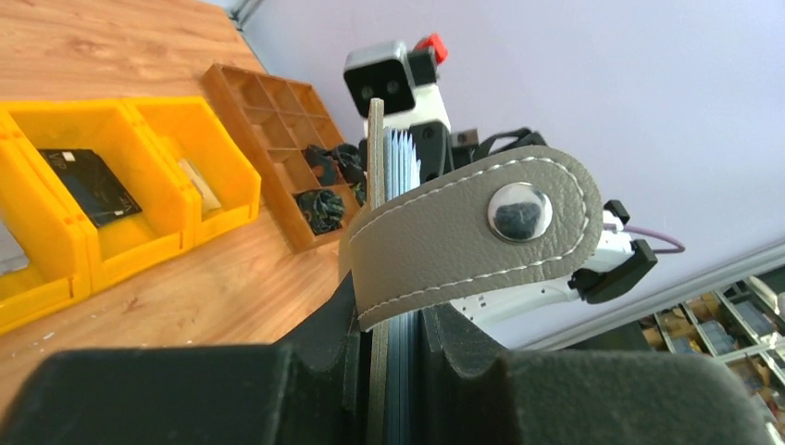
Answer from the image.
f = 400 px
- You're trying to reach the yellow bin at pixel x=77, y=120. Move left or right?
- I'm going with left.
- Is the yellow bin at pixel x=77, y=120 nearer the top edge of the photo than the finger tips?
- Yes.
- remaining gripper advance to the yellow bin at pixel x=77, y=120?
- Around 26.2 centimetres to go.
